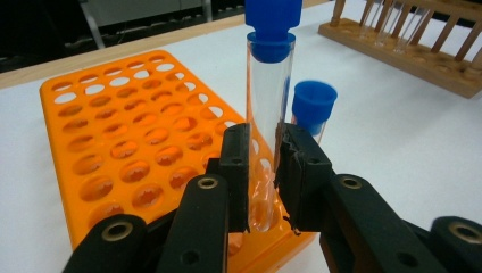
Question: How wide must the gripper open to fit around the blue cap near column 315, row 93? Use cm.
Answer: 1.5

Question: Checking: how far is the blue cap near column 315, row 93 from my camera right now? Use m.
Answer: 0.099

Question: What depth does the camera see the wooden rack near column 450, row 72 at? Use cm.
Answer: 30.9

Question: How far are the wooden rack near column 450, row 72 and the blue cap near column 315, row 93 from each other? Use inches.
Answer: 12.6

